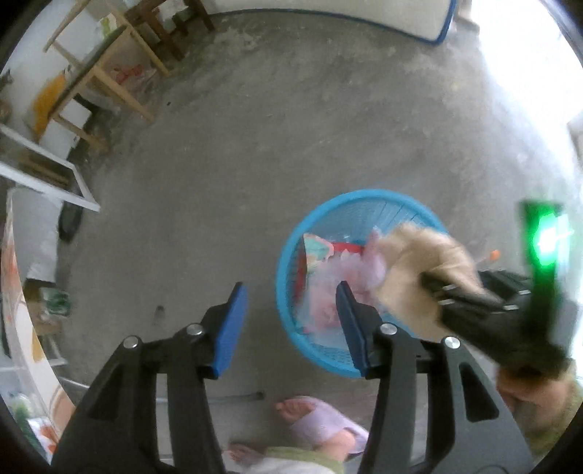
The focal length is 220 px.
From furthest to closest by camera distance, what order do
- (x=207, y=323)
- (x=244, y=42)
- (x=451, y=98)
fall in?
1. (x=244, y=42)
2. (x=451, y=98)
3. (x=207, y=323)

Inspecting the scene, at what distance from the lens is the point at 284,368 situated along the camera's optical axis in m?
0.461

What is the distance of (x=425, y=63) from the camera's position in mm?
541

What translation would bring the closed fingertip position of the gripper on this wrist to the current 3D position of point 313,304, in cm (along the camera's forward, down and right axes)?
(15.8, 6.1, 2.9)

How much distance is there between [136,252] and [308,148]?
2.025ft

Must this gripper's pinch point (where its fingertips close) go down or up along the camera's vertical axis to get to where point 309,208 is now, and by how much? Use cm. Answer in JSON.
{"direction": "up", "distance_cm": 9.1}

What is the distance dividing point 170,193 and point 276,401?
656 mm

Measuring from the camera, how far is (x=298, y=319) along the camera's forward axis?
0.290 metres

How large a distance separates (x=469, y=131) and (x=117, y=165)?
4.285 feet

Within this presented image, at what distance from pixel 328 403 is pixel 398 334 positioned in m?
0.514

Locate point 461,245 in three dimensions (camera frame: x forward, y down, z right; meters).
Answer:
(0.434, 0.031, 0.413)

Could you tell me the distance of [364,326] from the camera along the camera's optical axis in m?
0.086

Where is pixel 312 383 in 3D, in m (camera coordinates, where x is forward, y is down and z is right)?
(0.443, 0.357, 0.046)

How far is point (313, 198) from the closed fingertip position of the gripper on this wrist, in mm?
411

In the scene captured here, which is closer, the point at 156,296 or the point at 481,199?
the point at 481,199

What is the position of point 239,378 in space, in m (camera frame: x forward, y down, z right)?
(0.473, 0.371, -0.135)

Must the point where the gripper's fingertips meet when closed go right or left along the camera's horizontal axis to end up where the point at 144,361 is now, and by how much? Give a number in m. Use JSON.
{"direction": "left", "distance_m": 0.057}

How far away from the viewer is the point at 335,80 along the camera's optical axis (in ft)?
1.903

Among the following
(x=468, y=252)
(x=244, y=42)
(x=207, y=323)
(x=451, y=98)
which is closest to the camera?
(x=207, y=323)

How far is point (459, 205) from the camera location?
0.452m

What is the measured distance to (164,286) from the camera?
1.831ft

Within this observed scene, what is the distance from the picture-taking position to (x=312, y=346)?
0.284 metres

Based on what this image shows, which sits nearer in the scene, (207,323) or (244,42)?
(207,323)

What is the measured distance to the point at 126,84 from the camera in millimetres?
737

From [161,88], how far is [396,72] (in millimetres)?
987

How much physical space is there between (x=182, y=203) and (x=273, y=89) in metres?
0.455

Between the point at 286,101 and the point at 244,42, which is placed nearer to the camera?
the point at 286,101
